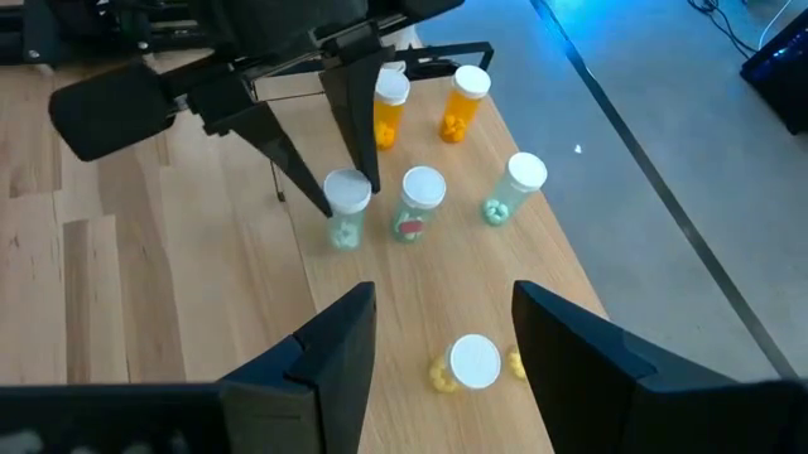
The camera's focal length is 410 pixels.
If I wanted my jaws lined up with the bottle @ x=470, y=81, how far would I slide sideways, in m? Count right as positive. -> +0.030
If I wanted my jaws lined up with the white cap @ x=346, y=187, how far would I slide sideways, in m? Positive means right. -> -0.047
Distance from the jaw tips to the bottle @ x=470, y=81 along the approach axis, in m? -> 0.214
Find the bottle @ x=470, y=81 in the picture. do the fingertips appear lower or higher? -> lower
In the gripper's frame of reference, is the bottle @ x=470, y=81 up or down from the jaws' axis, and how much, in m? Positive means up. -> +0.051
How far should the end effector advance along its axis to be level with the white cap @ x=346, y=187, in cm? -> 12.4
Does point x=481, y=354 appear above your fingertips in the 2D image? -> no
